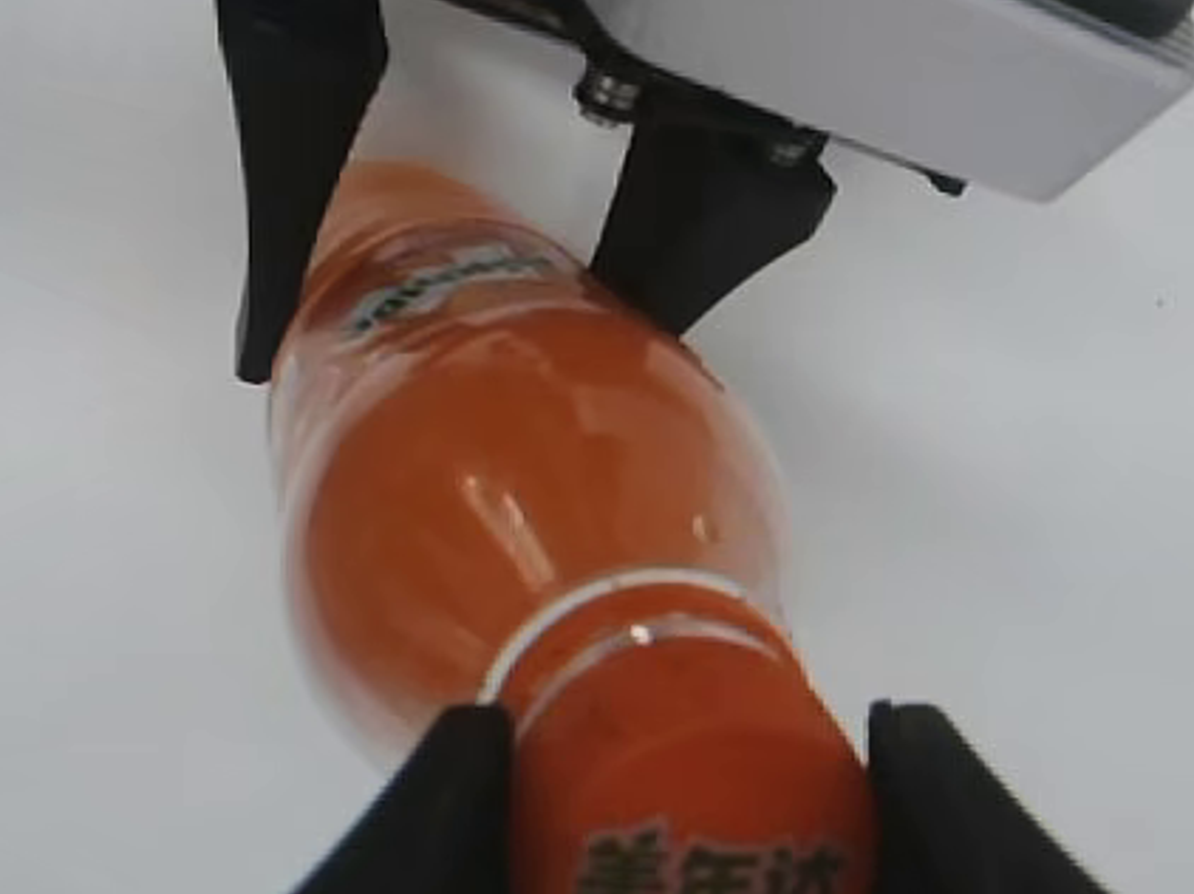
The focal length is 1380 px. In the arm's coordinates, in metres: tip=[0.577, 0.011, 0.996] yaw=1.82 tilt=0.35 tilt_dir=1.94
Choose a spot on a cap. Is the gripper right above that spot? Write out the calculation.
Cap: pixel (688, 847)
Going straight down, the gripper lands at: (694, 819)
Gap right in the picture: about -0.006 m
Gap up in the picture: about 0.008 m, after correcting for the viewing angle (in raw pixels, the point is below the landing spot)
Picture right, in the arm's axes = (cos(yaw), sin(yaw)) = (cos(1.82), sin(1.82)) = (-0.247, 0.969)
Picture up, in the arm's axes = (-sin(yaw), cos(yaw)) = (-0.969, -0.247)
Move = gap right * picture right + gap up * picture up = -0.006 * (-0.247, 0.969) + 0.008 * (-0.969, -0.247) = (-0.006, -0.008) m
Goal = tip + move = (0.577, 0.011) + (-0.006, -0.008) = (0.571, 0.003) m
Length of the move = sqrt((-0.006)^2 + (-0.008)^2) = 0.010 m
Lined up (within 0.02 m)? 0.010 < 0.02, so yes
